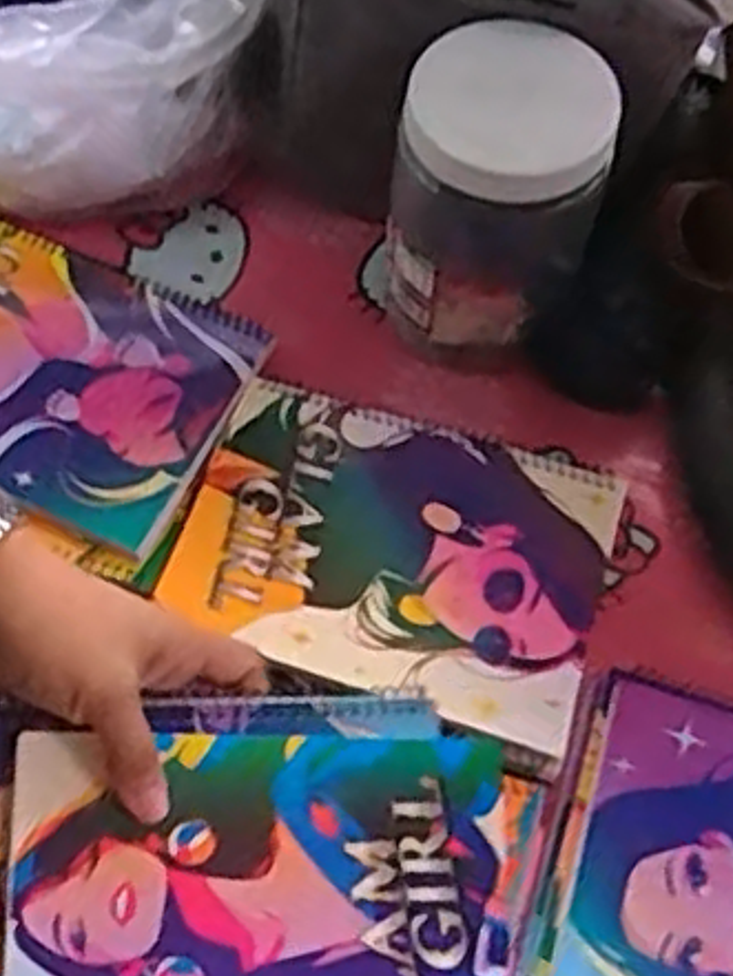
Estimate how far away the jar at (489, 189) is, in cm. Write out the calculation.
Edge pixels: (529, 23), (461, 357)
Actual size ~ 17.0 cm
Apparent size = sqrt((529 - 461)**2 + (357 - 23)**2) = 341 px
Focal length ~ 1230 px
Depth = focal length * actual size / apparent size = 1230 * 17.0 / 341 = 61.3 cm
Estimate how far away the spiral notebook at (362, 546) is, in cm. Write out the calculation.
Edge pixels: (201, 478), (595, 621)
Actual size ~ 20.2 cm
Apparent size = sqrt((595 - 201)**2 + (621 - 478)**2) = 419 px
Depth = focal length * actual size / apparent size = 1230 * 20.2 / 419 = 59.3 cm
